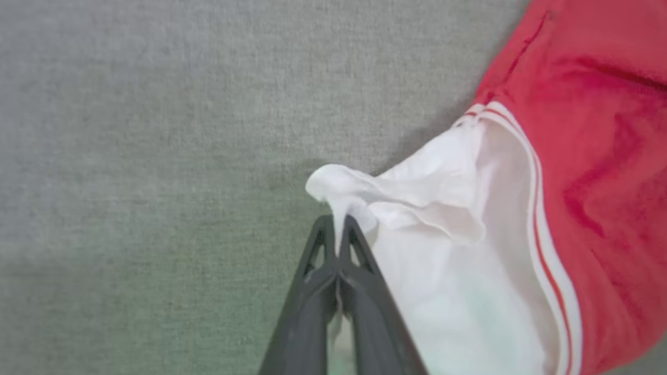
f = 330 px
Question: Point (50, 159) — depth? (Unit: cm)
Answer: Approx. 13.2 cm

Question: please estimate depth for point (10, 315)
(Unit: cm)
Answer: Approx. 12.6 cm

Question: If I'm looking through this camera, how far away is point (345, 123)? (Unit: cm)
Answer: Approx. 15.1 cm

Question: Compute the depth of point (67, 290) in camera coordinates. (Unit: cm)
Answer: Approx. 12.9 cm

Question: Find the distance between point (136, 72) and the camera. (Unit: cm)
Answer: Approx. 14.1 cm

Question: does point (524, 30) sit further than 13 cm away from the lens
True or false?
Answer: True

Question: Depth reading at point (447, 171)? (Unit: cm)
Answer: Approx. 13.7 cm

